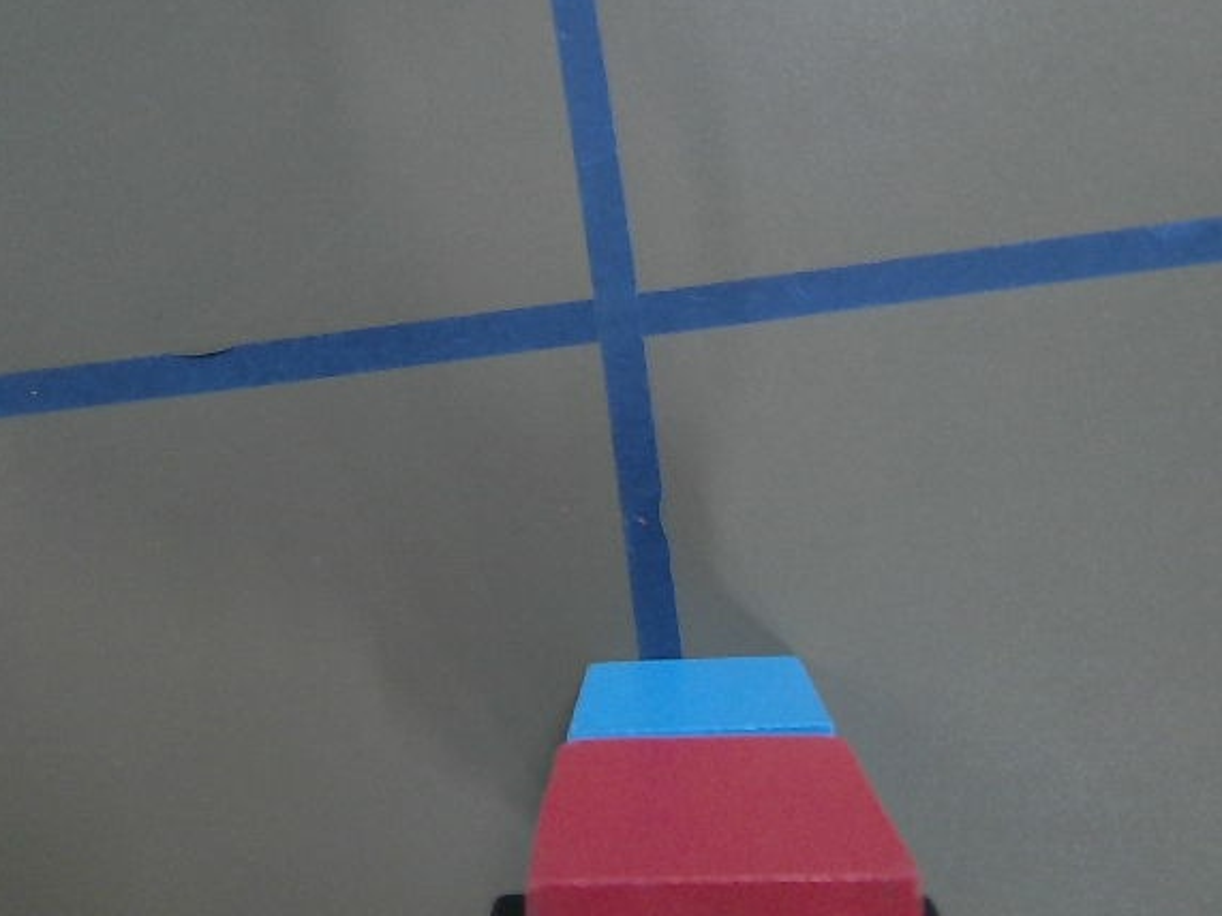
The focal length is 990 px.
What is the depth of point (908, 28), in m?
0.225
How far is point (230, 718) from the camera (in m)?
0.232
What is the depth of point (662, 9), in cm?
22.6
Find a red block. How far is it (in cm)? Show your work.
Location: (718, 820)
Endpoints: (538, 826), (891, 826)
Size in the image = 891 - 538 = 353 px
Real size ≈ 5.1 cm
Distance from the camera = focal length * real size / size in the image = 990 * 5.1 / 353 = 14.3 cm
